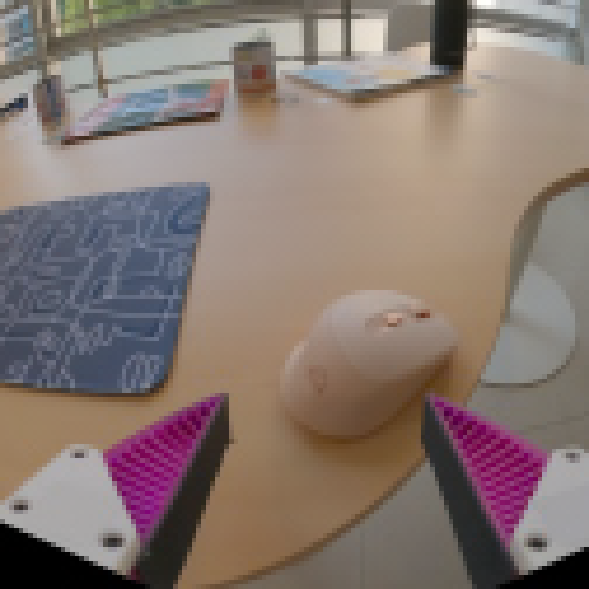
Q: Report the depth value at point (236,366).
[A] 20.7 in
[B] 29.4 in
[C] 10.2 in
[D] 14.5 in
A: [C]
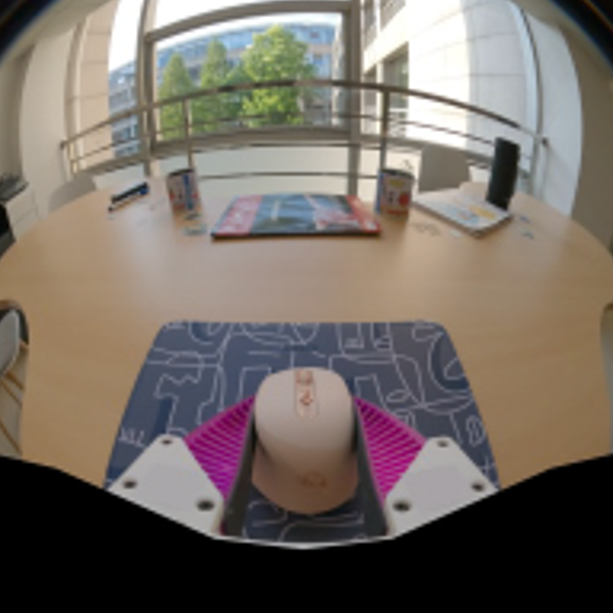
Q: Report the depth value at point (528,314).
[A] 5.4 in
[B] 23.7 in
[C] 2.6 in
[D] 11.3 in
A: [D]
